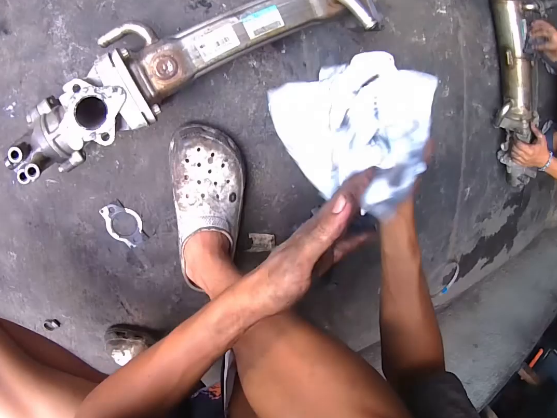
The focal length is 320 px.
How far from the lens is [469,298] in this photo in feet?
3.263

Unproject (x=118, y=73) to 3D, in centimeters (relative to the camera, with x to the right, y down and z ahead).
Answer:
(-17.1, -15.0, 29.5)

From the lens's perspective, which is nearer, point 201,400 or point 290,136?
point 290,136

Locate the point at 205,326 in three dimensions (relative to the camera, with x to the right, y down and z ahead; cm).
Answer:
(-6.3, 10.5, 26.4)

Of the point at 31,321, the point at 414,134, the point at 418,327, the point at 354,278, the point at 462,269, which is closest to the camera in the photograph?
the point at 414,134

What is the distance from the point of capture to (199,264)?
0.446 meters

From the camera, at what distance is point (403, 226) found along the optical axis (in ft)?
1.073

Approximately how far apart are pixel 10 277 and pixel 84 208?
0.248 m

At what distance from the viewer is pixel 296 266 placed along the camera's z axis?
0.232m

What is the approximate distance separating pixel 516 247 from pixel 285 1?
1.319 m

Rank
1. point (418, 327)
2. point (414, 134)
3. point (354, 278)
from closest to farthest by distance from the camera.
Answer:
1. point (414, 134)
2. point (418, 327)
3. point (354, 278)

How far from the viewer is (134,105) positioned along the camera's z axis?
0.317 meters

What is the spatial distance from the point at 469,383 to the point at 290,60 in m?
0.957

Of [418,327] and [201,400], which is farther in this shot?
[201,400]

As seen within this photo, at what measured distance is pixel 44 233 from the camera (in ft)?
1.478

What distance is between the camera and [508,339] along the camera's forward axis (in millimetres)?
807

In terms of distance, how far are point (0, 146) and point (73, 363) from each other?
0.362m

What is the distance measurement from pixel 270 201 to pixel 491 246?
3.035 ft

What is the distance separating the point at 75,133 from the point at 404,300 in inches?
17.08

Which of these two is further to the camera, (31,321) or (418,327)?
(31,321)

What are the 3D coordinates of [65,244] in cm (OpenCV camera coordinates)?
(-37.5, 6.5, 47.3)

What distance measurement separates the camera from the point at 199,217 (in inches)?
17.72

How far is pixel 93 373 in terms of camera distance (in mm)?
361
